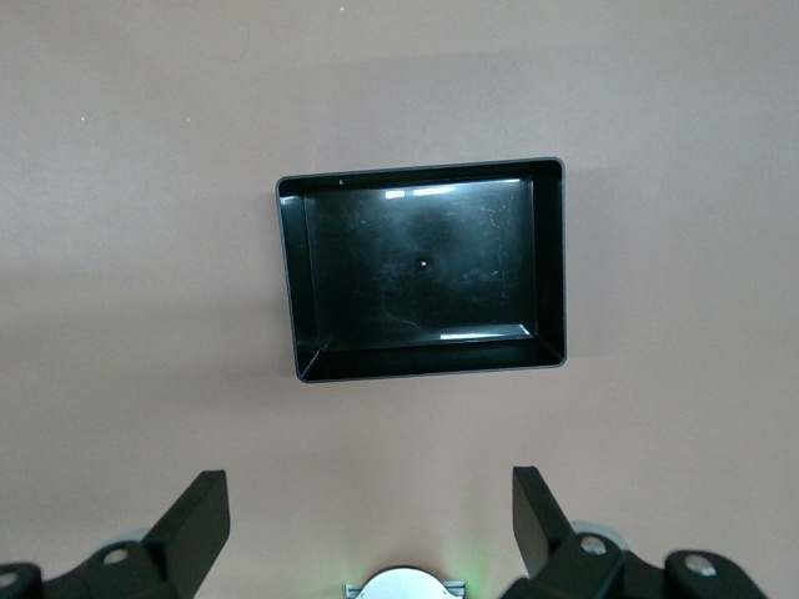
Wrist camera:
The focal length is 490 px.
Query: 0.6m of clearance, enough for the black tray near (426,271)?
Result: Yes
